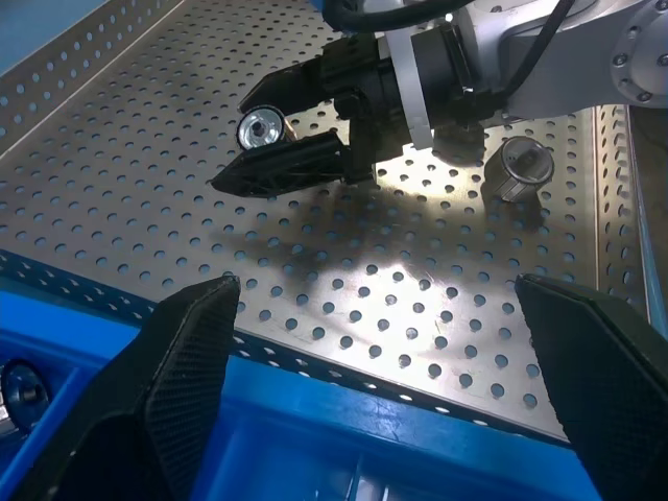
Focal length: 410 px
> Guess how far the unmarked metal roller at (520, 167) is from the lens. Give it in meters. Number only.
0.255
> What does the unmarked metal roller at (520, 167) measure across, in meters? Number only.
0.041
